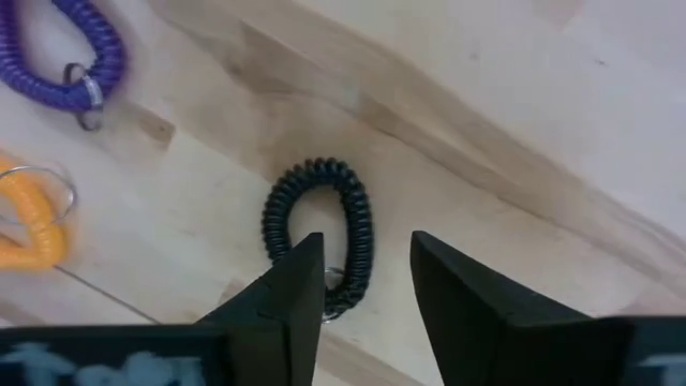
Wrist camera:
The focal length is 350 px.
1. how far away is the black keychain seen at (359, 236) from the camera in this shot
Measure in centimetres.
Approximately 12.7 centimetres.
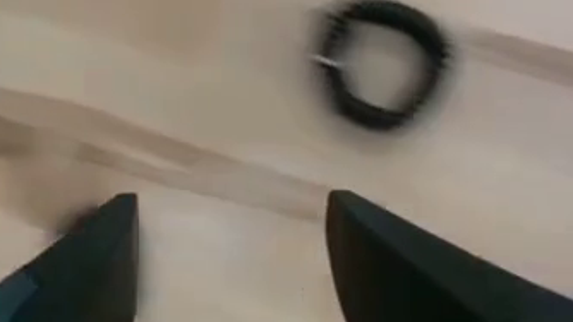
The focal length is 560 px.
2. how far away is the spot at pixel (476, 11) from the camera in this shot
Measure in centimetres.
Approximately 22.2 centimetres.
